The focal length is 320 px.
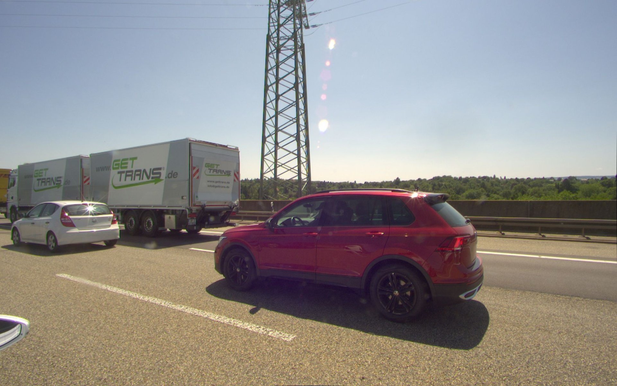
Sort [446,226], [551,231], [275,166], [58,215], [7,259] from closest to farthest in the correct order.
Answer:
[446,226] < [7,259] < [58,215] < [551,231] < [275,166]

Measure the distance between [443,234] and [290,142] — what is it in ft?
145

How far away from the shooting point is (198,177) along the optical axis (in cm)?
1159

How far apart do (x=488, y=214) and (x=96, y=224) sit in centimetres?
1525

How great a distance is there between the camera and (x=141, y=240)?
11.8 metres

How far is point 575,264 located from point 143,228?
14485 mm

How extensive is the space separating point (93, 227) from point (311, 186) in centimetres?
4349

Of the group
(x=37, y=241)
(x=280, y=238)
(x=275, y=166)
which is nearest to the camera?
(x=280, y=238)

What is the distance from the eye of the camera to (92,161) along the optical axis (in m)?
15.0

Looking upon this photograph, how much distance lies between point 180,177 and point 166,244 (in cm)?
250

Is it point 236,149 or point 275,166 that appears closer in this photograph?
point 236,149

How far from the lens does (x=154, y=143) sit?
41.0 ft

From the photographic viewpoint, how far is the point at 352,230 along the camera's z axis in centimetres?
426

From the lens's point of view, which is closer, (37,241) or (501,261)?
(501,261)

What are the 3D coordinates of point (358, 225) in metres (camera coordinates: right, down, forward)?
(0.65, 0.35, 4.20)

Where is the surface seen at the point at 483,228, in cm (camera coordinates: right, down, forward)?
(789, 126, 1423)

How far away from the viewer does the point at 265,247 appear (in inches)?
194

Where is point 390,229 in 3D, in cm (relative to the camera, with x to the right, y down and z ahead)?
(103, 37, 399)

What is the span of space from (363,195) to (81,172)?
1662cm

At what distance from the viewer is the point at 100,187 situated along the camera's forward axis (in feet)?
48.7

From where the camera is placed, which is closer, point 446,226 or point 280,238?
point 446,226

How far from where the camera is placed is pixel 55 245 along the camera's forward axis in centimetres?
911

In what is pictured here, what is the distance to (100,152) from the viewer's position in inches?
583
